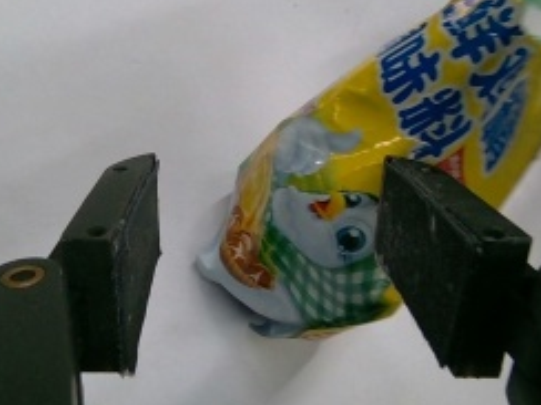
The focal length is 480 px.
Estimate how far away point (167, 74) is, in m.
0.281
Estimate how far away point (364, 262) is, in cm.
15.8
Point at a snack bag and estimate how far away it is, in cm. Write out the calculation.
Location: (448, 102)
Opposite edges: (374, 56), (511, 190)
Apparent span = sqrt((511 - 374)**2 + (190 - 56)**2) = 192 px
True span ~ 6.5 cm
Depth = focal length * true span / apparent span = 480 * 6.5 / 192 = 16.2 cm
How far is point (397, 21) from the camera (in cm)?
42.2
